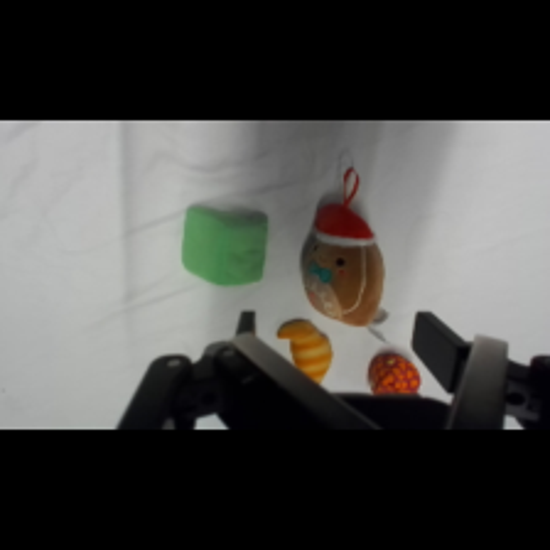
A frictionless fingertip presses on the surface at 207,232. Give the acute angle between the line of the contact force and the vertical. 30 degrees
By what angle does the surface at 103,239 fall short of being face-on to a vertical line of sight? 0 degrees
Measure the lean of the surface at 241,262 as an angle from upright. 58 degrees
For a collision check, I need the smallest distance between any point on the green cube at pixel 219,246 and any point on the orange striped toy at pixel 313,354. 0.077 m
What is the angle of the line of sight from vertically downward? 19 degrees
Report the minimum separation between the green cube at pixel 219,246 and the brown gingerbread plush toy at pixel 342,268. 0.047 m
